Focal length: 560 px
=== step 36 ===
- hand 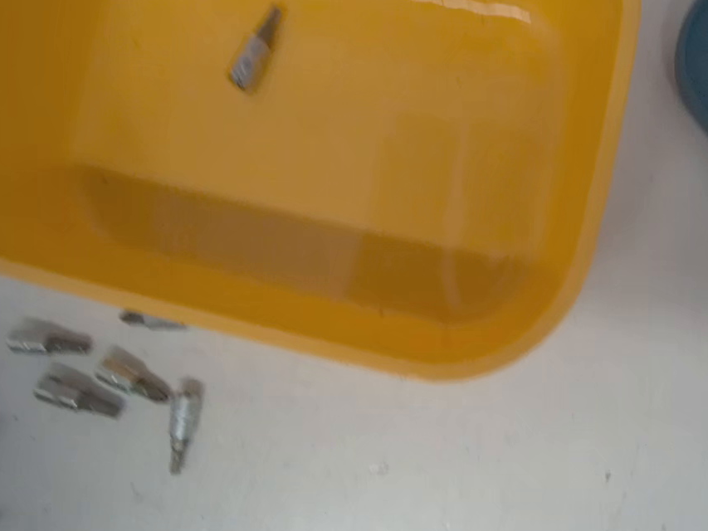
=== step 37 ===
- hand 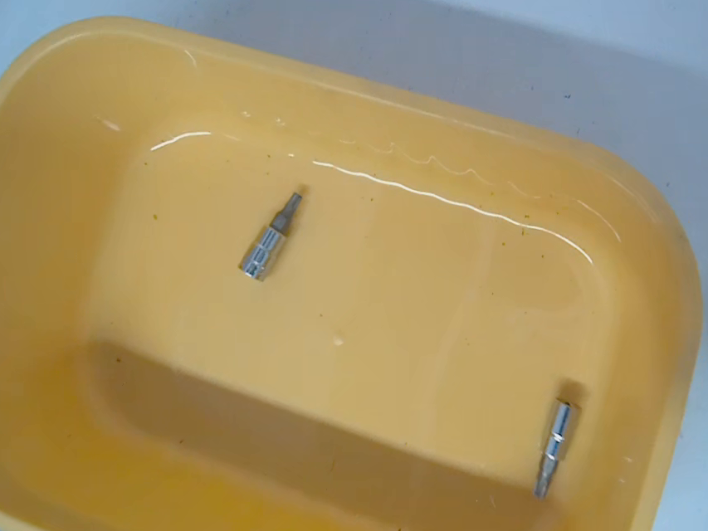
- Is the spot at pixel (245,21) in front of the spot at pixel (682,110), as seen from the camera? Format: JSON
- {"answer": false}
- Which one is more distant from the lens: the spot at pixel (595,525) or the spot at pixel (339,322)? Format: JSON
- {"answer": "spot at pixel (339,322)"}
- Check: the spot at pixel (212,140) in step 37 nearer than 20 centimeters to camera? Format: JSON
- {"answer": false}
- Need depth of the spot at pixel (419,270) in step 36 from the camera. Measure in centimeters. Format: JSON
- {"answer_cm": 23.6}
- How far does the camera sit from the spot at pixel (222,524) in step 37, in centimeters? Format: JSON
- {"answer_cm": 22.6}
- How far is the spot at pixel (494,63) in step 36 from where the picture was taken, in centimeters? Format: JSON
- {"answer_cm": 24.0}
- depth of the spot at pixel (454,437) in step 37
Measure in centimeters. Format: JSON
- {"answer_cm": 22.7}
